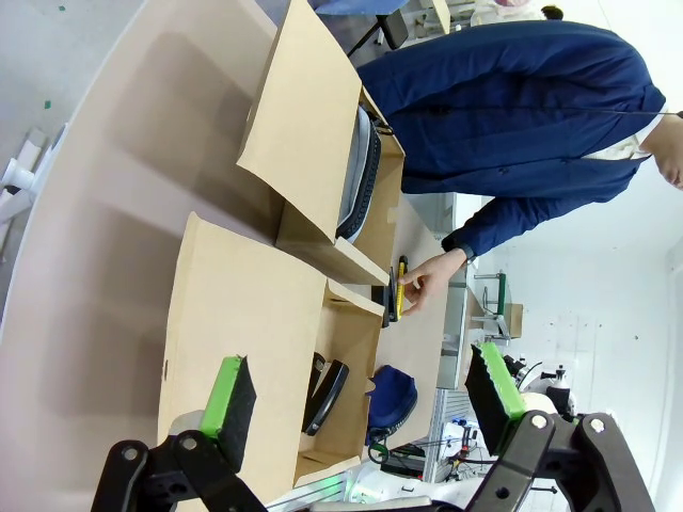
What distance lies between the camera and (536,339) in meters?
3.244

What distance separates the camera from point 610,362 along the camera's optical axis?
2.836 metres

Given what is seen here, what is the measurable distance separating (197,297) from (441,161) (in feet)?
2.169

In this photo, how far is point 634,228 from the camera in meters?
2.851

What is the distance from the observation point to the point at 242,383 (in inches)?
5.01

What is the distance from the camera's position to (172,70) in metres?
0.328

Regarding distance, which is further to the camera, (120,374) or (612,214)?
(612,214)

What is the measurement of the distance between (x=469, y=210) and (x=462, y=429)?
1.222m

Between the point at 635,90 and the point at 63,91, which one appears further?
the point at 63,91

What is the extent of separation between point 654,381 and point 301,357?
3740 mm

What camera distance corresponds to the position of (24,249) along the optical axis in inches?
8.54

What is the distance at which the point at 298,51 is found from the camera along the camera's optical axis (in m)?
0.351

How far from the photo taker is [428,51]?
630 millimetres

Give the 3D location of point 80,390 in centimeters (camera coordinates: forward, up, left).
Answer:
(25.4, -10.6, 21.4)

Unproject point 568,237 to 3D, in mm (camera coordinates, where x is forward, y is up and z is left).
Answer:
(3298, 235, -2189)

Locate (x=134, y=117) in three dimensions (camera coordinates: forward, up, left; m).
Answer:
(0.298, 0.130, 0.186)

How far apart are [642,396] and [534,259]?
1.747 meters

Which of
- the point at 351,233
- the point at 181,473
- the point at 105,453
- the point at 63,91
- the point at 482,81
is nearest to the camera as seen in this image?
the point at 181,473

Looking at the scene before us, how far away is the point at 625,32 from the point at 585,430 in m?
3.232

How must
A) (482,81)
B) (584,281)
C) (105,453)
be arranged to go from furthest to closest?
(584,281) > (482,81) > (105,453)

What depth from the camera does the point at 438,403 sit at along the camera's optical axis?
6.417 ft

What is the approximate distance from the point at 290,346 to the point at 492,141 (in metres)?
0.582

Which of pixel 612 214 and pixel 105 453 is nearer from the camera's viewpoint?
pixel 105 453
